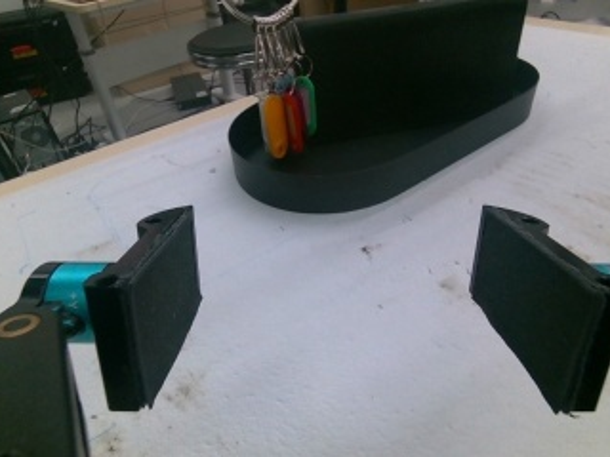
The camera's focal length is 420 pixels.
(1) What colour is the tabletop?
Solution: The tabletop is white with some dark smudges.
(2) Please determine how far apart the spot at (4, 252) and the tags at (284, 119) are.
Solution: The direct distance between the spot at (4, 252) and the tags at (284, 119) works out to 22.0 centimetres.
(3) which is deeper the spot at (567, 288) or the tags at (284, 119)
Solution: For the spot at (567, 288) versus the tags at (284, 119), the deeper object is the tags at (284, 119).
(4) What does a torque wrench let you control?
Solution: How tightly a fastener is turned.
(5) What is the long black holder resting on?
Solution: On the white table.
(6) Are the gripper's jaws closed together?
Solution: No, they're apart.
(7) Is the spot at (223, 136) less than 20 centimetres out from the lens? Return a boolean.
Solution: False
